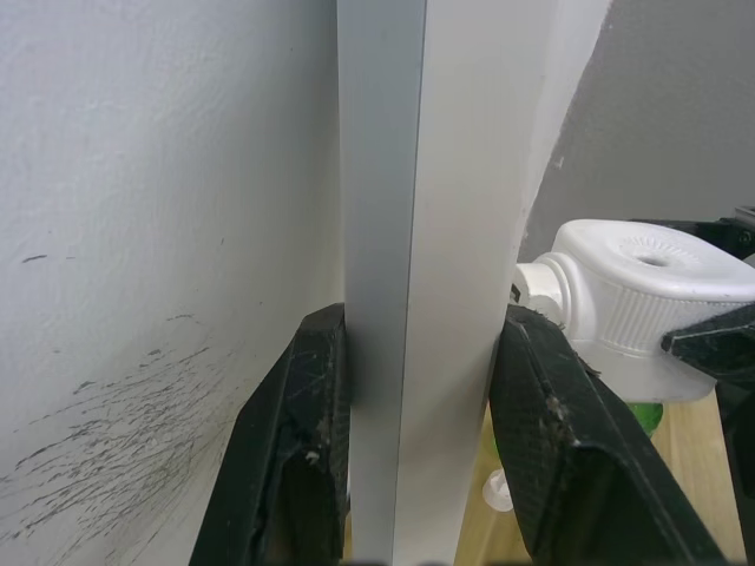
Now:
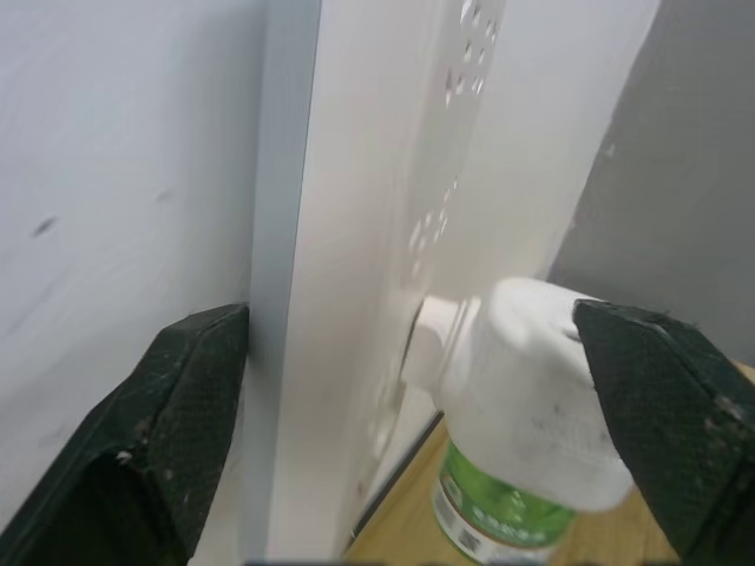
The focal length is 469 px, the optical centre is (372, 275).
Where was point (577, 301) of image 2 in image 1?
moved
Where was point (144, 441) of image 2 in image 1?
on the gripper
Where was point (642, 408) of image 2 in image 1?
on the gripper
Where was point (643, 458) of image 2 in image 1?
on the gripper
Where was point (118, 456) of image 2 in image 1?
on the gripper
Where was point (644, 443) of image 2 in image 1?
on the gripper
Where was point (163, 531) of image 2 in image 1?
on the gripper
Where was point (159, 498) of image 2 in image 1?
on the gripper
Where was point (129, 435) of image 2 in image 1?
on the gripper
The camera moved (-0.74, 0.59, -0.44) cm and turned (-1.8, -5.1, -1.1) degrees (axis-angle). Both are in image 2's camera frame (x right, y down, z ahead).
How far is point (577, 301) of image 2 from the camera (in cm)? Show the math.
In image 1: it moved, so can't triangulate
Depth by eye ≈ 10.3 cm
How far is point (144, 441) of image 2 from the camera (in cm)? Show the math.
In image 1: it moves with the camera, so can't triangulate
Depth by eye ≈ 5.9 cm
